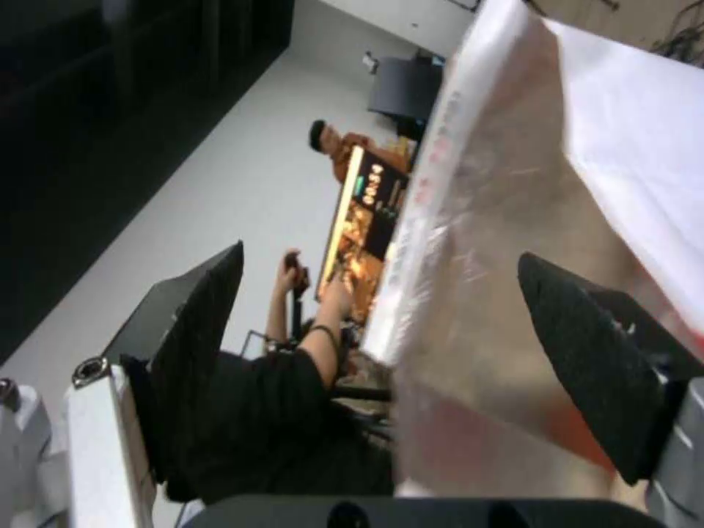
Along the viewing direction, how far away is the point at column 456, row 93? 240 mm
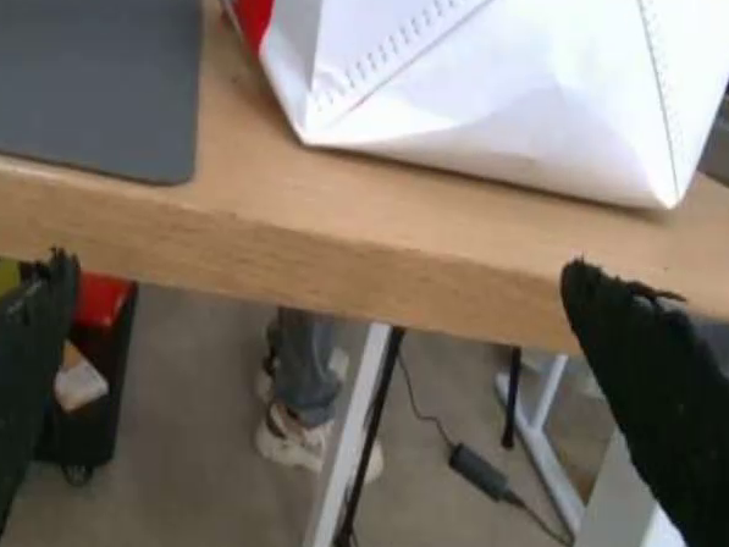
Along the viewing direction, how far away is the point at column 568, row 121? 268 mm
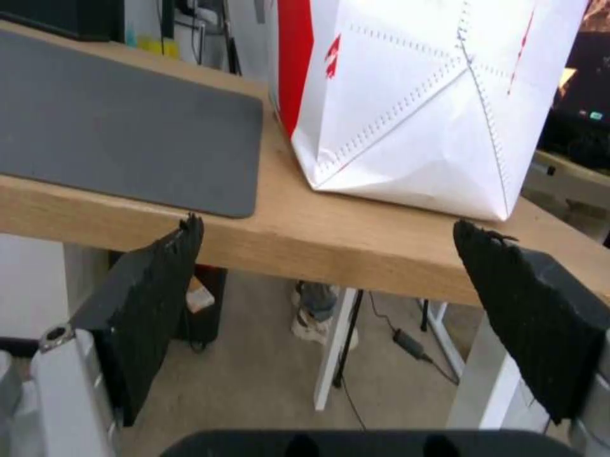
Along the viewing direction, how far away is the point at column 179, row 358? 1056 mm
